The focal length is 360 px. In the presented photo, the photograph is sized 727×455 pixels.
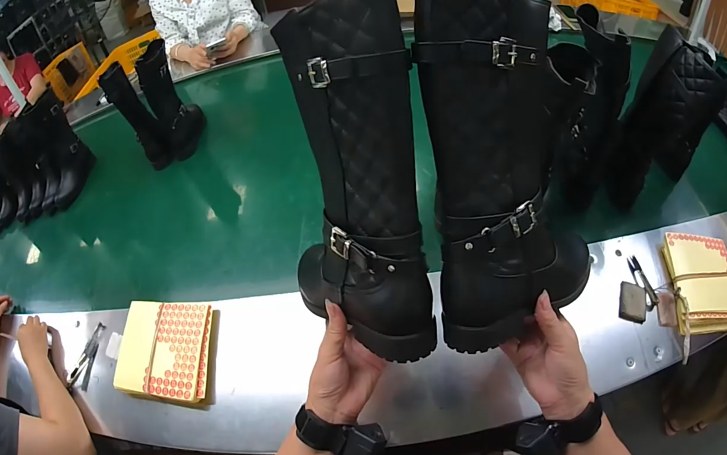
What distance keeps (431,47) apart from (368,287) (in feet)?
0.659

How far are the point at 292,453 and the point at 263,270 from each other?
1.104 ft

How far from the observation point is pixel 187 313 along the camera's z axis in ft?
1.690

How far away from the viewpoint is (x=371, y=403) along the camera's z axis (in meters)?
0.490

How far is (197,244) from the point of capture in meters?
0.649

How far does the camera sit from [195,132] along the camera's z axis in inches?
32.60

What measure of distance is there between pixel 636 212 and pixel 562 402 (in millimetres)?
524

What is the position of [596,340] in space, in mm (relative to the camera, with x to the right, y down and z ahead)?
(339, 167, 436)

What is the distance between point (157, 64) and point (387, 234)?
2.276 feet

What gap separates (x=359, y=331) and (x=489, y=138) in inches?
8.05

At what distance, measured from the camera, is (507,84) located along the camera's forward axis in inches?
9.97

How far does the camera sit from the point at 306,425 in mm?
325

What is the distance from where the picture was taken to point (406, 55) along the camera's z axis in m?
0.232

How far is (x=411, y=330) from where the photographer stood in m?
0.296

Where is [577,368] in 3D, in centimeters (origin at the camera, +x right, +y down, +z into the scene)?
(20.1, 13.5, 28.3)

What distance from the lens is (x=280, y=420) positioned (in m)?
0.430

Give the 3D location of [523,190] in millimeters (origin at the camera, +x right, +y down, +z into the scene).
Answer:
(136, -32, 288)

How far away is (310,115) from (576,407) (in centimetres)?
37.5
